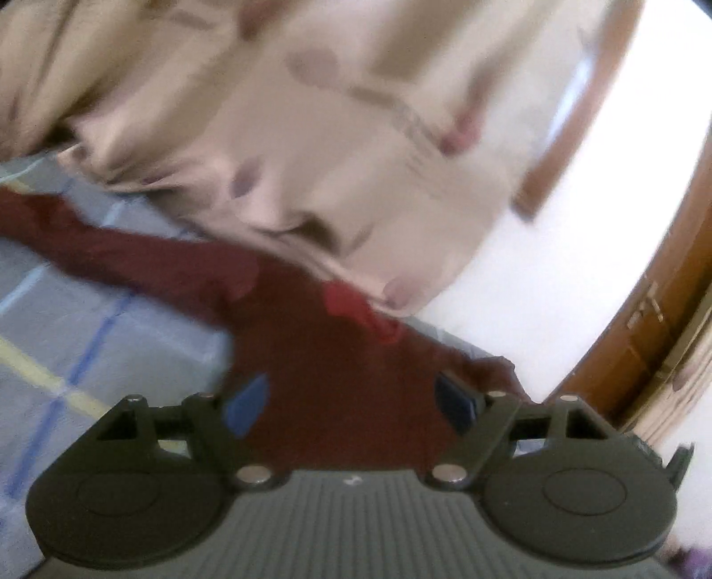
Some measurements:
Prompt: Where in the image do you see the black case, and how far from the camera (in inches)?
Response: not in view

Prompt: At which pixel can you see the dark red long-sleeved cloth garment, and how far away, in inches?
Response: (321, 356), 14 inches

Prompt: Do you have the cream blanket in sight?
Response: yes

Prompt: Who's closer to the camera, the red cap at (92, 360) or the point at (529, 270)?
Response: not in this picture

